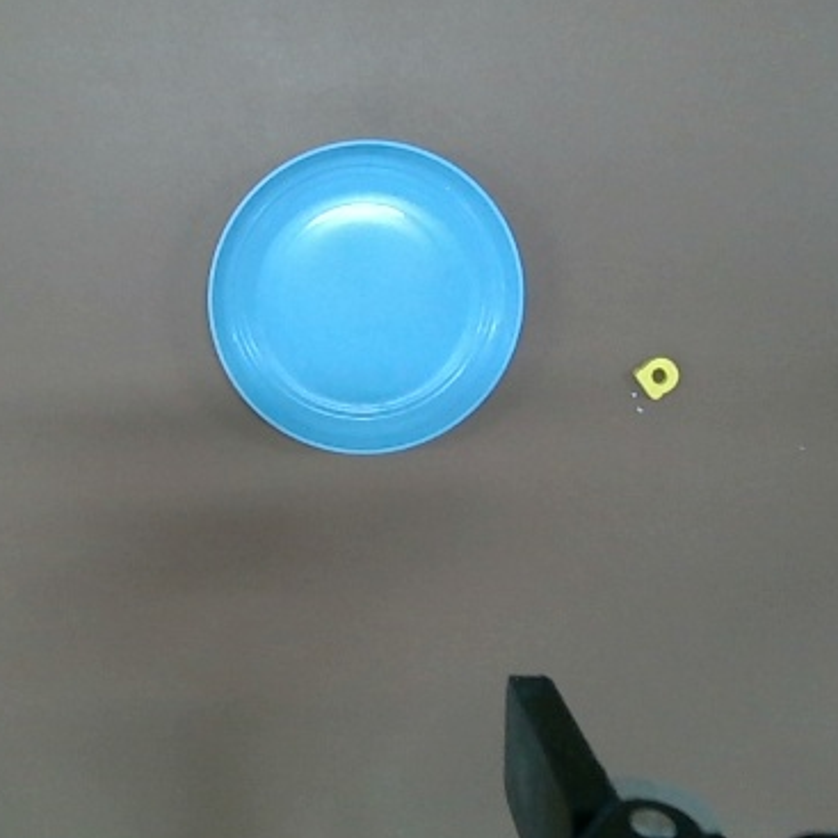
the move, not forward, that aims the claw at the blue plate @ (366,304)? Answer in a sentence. Adjust 2.0 in to the right and 2.5 in up.
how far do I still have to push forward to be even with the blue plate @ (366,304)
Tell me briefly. Around 16.3 in forward.
